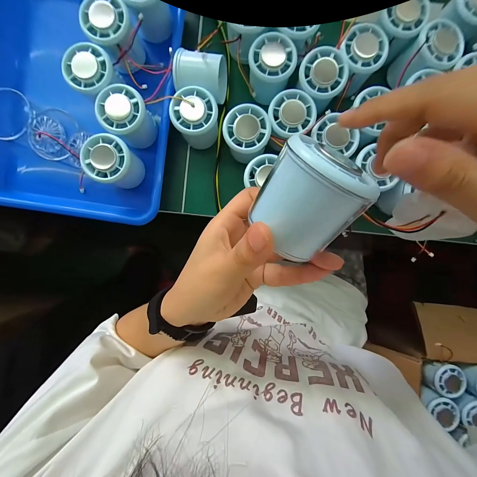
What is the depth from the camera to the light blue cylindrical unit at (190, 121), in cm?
28.5
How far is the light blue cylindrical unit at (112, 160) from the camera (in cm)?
28.0
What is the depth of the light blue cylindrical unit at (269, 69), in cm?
27.4
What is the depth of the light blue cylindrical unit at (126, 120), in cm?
27.1
